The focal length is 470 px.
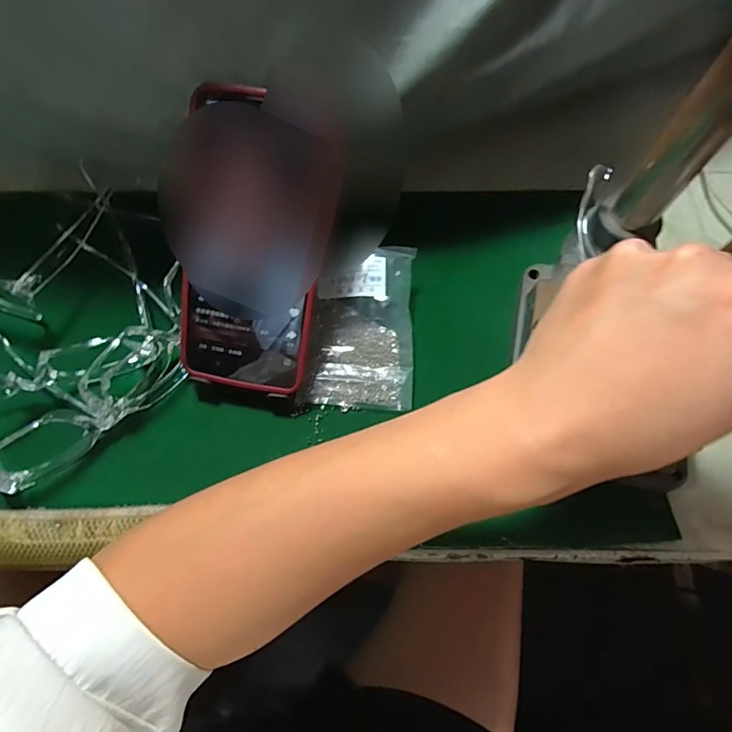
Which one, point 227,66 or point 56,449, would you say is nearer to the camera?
point 227,66

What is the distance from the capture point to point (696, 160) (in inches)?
10.58

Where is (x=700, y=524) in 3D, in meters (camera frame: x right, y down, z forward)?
(0.204, 0.097, 0.289)

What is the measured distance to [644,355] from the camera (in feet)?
0.53

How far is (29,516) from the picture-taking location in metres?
0.29

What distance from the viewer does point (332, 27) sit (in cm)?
26.1

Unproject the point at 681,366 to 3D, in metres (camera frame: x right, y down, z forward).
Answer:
(0.104, 0.000, 0.156)

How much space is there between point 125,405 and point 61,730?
0.18 meters

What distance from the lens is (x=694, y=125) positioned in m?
0.25

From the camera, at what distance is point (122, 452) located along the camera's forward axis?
0.32 meters

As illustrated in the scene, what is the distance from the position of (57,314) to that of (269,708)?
1.504ft

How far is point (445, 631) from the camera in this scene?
442mm

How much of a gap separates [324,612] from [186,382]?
378 millimetres

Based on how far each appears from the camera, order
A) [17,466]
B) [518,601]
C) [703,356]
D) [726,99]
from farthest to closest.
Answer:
[518,601] → [17,466] → [726,99] → [703,356]

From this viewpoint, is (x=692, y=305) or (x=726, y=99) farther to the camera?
(x=726, y=99)

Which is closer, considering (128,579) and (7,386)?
(128,579)

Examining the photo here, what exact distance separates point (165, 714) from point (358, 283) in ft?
0.81

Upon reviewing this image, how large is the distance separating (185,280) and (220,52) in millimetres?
127

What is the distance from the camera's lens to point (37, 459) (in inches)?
11.70

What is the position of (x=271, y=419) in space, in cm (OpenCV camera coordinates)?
(-6.4, 3.6, 31.8)

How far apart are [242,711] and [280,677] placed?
48mm

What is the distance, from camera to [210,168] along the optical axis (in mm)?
269

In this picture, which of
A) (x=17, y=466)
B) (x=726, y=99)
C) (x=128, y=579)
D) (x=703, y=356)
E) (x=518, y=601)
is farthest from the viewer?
(x=518, y=601)
